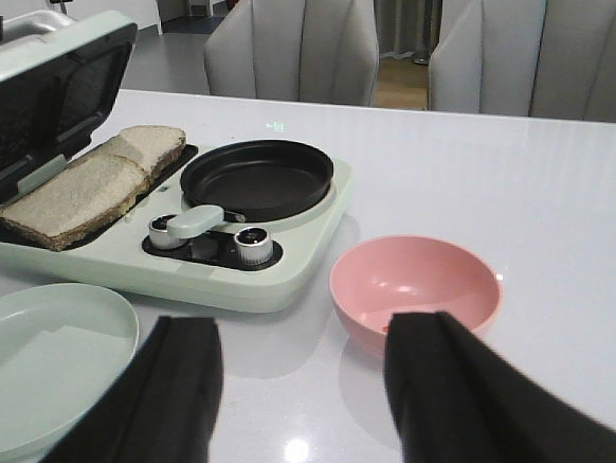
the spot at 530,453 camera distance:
6.7 centimetres
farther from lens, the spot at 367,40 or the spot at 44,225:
The spot at 367,40
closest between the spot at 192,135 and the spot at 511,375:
The spot at 511,375
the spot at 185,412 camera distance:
8.2 centimetres
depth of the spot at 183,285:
44.2 centimetres
